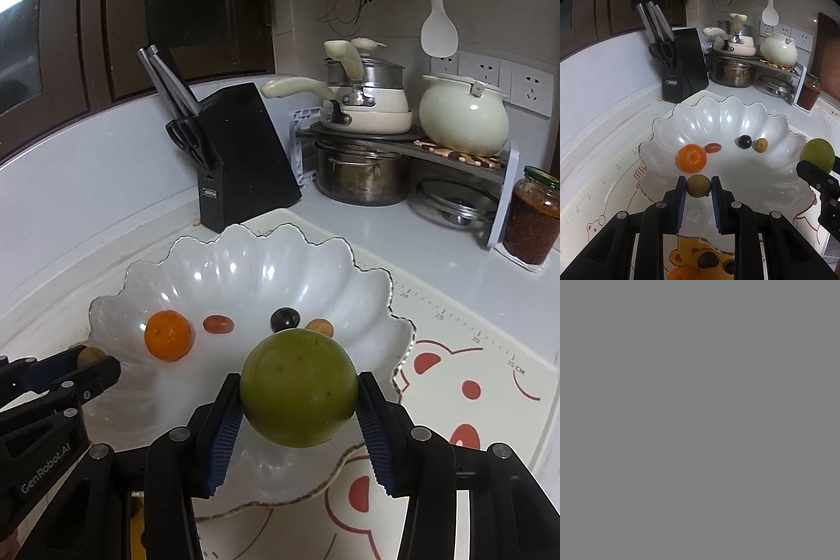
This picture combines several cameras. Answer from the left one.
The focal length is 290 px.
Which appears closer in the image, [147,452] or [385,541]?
[147,452]

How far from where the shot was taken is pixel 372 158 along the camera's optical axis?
1.426 ft

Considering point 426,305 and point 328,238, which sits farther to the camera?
point 328,238

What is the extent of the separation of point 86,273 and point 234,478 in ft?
1.330

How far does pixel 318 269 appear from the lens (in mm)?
288

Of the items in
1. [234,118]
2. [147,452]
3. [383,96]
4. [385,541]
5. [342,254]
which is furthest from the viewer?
[383,96]

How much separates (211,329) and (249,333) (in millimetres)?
38

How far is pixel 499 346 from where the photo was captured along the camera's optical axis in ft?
0.759

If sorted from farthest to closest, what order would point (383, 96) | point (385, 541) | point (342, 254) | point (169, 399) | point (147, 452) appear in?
point (383, 96) > point (342, 254) > point (169, 399) > point (385, 541) > point (147, 452)

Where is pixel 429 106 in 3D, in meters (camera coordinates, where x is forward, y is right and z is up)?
(0.353, 0.232, 0.287)

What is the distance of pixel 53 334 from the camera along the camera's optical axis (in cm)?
31.7

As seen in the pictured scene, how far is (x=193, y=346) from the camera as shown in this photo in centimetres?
27.0

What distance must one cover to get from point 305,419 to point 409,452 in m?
0.037

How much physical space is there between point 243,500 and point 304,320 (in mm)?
184

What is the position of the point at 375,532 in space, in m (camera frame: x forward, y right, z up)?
(0.129, 0.062, -0.170)

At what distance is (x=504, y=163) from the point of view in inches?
13.23

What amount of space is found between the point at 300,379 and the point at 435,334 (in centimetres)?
22.8

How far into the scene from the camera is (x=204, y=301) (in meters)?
0.306

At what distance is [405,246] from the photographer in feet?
1.279

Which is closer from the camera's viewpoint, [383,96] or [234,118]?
[234,118]

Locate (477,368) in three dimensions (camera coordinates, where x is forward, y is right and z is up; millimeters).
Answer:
(217, 190, -83)

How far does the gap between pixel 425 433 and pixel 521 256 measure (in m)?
0.435

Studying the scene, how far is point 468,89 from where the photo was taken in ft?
0.929
